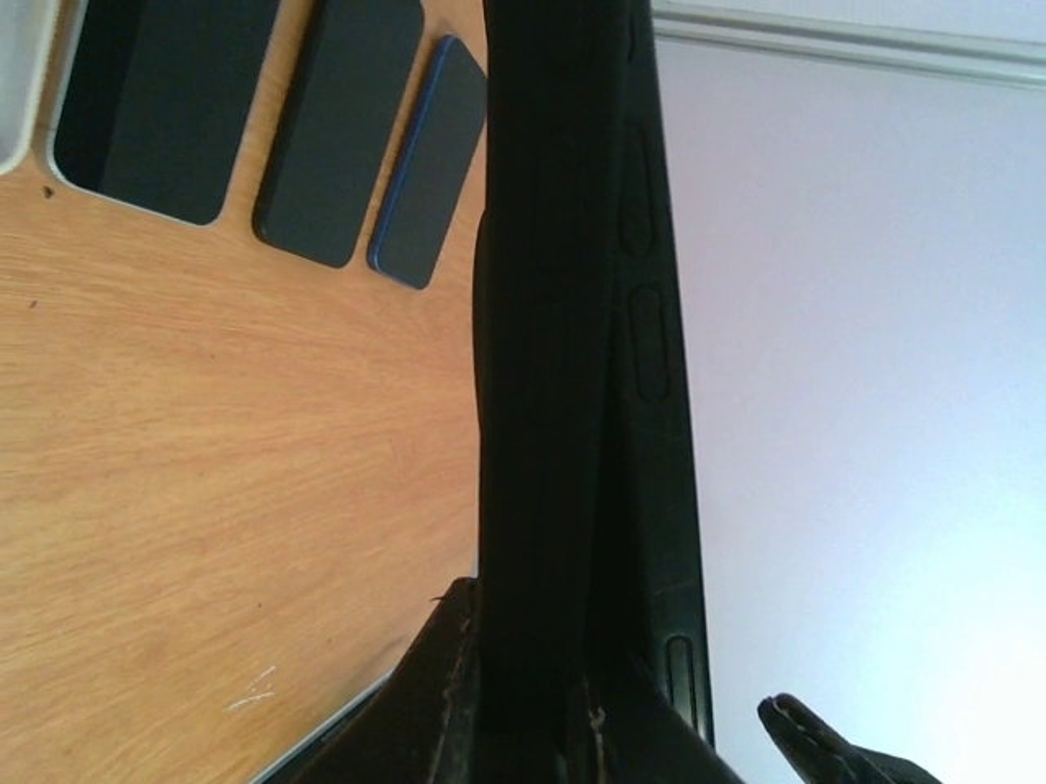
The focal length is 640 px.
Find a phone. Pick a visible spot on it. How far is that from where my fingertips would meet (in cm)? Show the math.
Where the fingertips would meet: at (522, 613), depth ≈ 9.5 cm
Phone: at (160, 72), depth ≈ 21.9 cm
Ahead = object depth − fingertip depth = 21.9 − 9.5 = 12.4 cm
Right of the fingertips ≈ -12.4 cm
Down from the fingertips ≈ -14.3 cm
Straight-line distance = √(ahead² + right² + down²) = √(12.4² + (-12.4)² + (-14.3)²) = 22.6 cm
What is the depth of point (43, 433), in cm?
22.7
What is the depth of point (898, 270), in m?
0.647
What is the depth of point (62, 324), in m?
0.222
